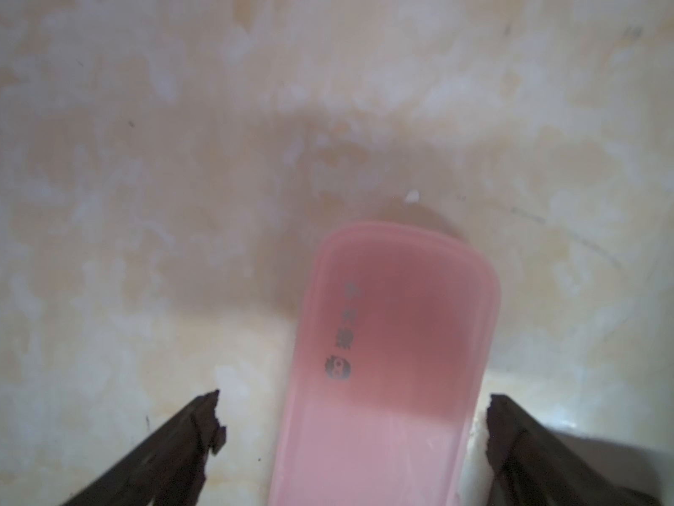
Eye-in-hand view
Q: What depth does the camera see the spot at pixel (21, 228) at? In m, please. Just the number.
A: 0.162
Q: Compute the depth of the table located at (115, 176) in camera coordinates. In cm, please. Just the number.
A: 14.8
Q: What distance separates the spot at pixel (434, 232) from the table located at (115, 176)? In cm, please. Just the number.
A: 15.9
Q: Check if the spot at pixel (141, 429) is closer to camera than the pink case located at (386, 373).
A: No
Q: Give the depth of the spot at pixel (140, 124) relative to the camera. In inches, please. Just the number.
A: 5.6
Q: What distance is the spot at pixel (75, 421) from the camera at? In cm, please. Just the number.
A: 16.6
